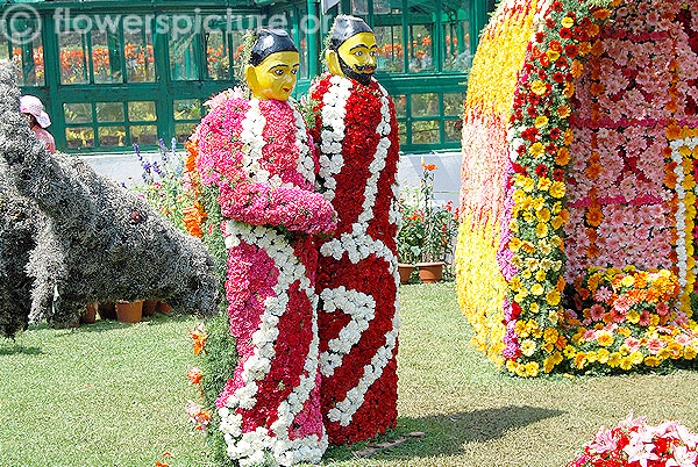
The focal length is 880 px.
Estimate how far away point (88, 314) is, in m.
9.38
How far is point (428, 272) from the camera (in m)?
10.86
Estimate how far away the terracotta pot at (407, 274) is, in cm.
1079.7
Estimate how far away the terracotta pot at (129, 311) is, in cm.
939.1
